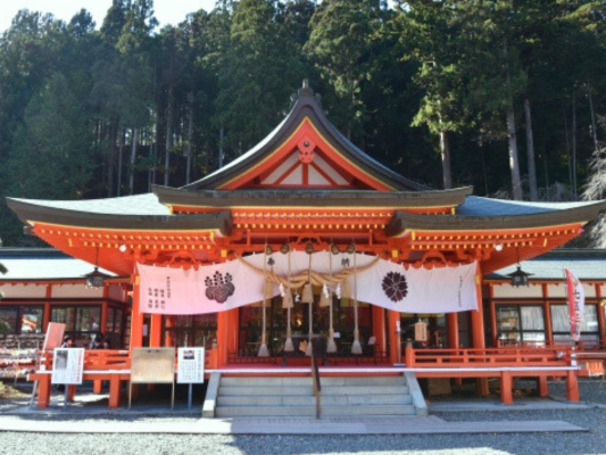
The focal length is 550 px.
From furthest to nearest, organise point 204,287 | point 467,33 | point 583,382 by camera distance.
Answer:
point 467,33, point 583,382, point 204,287

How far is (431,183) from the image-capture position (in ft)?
121

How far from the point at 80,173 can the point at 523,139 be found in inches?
1082

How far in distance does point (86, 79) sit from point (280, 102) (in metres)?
14.8

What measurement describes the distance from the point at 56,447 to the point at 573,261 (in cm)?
1756

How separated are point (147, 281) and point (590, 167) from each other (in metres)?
27.6

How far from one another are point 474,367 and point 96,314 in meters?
11.9

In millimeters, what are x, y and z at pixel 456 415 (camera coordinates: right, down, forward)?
(2824, 3461, 10181)

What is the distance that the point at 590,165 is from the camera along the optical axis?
3085cm

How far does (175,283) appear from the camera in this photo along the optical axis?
12194 millimetres

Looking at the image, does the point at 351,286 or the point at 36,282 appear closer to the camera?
the point at 351,286

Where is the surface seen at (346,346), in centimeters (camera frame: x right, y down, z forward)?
(103, 283, 1322)

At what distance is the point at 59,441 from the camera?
7.91m

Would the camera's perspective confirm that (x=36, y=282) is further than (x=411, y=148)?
No

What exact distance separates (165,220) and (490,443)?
699 centimetres

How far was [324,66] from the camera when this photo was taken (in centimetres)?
3643

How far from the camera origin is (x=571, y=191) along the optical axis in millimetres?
30393

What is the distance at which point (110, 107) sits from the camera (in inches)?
1404

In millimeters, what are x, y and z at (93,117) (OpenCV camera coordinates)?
(-13784, -7231, 36603)

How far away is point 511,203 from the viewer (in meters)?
13.2

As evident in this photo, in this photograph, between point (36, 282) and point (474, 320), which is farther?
point (36, 282)

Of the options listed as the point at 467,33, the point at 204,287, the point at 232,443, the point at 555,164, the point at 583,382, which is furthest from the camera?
the point at 555,164

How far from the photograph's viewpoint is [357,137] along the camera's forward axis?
34.1 meters
